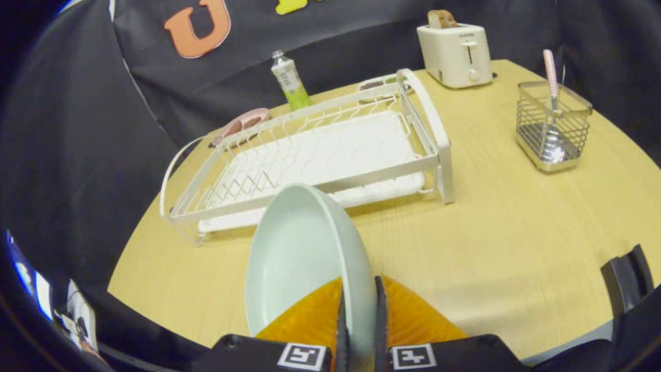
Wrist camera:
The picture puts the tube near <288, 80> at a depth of 23 inches.
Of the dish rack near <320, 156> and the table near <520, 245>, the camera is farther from the dish rack.
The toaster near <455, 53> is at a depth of 16 inches.
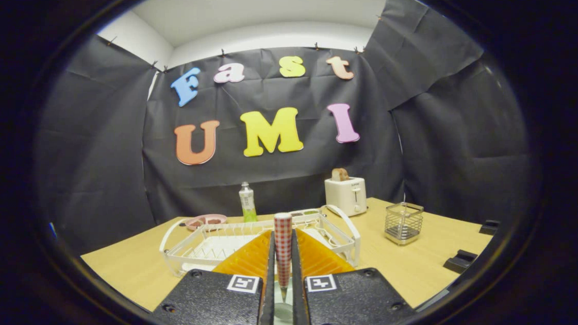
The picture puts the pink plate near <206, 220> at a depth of 27 inches.
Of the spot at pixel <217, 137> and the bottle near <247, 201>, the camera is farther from the spot at pixel <217, 137>.
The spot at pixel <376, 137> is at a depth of 39 inches.
